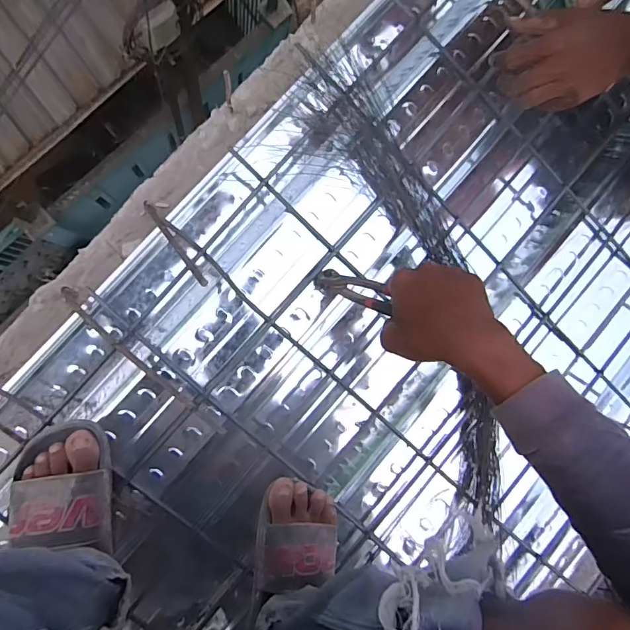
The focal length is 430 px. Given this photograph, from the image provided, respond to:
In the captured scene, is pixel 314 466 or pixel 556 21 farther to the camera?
pixel 314 466

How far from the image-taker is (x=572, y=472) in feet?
1.056

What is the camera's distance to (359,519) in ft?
2.072

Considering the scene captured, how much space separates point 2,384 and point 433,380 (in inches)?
23.66

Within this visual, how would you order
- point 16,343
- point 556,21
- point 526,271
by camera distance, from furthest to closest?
1. point 526,271
2. point 16,343
3. point 556,21

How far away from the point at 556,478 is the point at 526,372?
84mm

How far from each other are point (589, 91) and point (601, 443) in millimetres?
401

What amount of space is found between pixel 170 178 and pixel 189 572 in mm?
571

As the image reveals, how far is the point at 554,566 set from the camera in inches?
28.08

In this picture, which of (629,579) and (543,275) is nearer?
(629,579)

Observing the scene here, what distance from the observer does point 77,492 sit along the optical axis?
1.590 feet

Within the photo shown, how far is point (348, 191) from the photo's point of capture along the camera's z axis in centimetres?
60.4

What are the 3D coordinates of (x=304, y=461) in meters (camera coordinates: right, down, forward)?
(-0.016, 0.222, 0.657)

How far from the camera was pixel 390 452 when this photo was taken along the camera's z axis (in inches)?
25.38

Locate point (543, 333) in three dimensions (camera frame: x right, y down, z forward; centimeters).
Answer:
(35.9, 2.9, 68.0)

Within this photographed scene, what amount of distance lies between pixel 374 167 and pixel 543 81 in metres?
0.215

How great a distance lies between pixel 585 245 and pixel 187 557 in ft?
2.542

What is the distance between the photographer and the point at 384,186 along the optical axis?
0.601 m

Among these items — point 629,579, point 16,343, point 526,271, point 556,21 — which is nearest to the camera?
point 629,579

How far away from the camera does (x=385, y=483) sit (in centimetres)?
64.1

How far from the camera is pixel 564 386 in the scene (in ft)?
1.143

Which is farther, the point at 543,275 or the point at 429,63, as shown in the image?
the point at 543,275

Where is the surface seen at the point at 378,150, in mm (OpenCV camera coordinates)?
(88, -227, 600)
